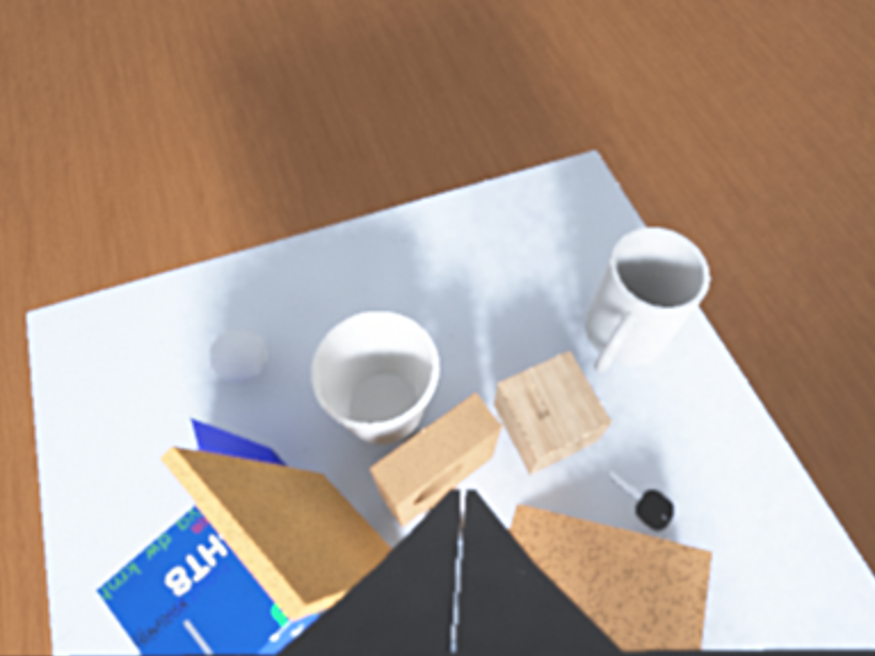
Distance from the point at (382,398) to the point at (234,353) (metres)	0.12 m
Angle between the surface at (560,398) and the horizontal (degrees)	0°
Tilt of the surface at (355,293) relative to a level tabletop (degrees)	0°
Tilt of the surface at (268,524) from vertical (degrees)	13°
